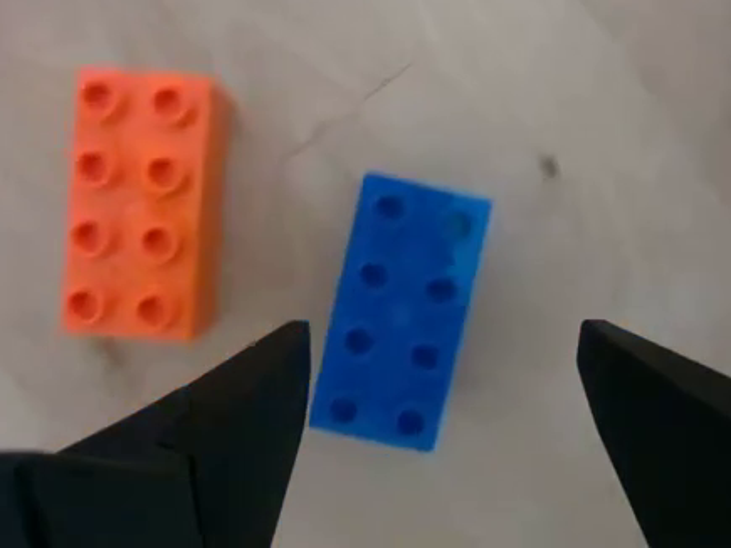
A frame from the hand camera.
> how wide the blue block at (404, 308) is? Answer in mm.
30 millimetres
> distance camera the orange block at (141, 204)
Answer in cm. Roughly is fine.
12 centimetres
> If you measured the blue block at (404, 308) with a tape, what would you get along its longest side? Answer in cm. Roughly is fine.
6 centimetres
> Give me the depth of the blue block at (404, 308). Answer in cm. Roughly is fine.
12 centimetres
